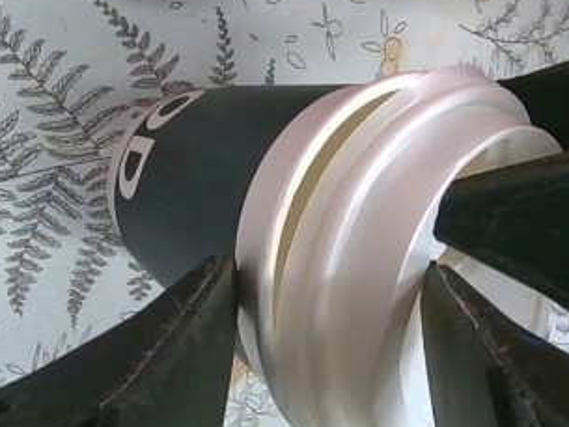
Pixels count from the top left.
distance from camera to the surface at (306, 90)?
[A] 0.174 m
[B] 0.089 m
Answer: A
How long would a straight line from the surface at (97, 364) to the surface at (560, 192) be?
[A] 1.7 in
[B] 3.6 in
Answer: B
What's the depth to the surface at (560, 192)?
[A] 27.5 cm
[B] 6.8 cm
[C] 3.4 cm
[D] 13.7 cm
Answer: D
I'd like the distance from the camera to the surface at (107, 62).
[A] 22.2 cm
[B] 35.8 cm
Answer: A
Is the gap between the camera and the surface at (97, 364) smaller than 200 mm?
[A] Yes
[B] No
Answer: A
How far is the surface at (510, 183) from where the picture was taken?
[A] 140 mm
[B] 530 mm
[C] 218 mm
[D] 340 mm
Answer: A
